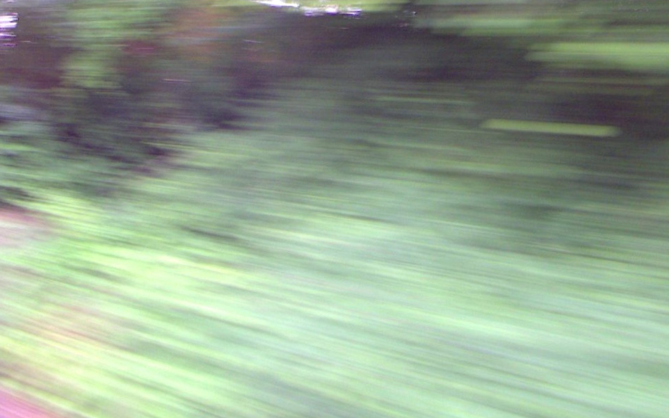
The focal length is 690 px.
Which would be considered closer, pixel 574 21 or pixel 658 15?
pixel 658 15

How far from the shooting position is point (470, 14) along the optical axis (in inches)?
142

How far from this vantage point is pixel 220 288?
203 inches

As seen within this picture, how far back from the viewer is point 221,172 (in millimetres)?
5405

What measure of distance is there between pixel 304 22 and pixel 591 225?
361 centimetres

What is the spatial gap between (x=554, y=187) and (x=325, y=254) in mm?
1501

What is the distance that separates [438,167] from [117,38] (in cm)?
458

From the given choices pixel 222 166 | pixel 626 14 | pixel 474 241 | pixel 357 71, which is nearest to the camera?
pixel 626 14

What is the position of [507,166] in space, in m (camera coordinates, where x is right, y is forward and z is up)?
(1.02, 4.25, 0.25)

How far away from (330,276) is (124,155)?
18.7 ft

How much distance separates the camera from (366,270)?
10.7 feet

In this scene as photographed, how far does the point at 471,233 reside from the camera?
158 inches

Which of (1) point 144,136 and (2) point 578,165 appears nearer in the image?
(2) point 578,165

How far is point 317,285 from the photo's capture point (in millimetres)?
3631

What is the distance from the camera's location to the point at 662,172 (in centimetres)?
371

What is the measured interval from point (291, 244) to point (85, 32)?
4753 mm

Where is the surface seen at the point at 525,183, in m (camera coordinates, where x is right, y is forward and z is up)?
(1.06, 4.01, 0.14)

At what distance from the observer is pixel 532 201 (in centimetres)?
401

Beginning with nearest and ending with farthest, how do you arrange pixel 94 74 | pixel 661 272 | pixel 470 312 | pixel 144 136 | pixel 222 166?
pixel 661 272 < pixel 470 312 < pixel 222 166 < pixel 94 74 < pixel 144 136

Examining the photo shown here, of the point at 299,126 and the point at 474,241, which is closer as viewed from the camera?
the point at 474,241

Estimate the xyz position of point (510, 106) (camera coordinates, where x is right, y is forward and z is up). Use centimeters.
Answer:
(109, 441, 62)

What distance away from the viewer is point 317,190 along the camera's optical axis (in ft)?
15.6

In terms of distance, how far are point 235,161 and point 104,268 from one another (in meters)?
1.29
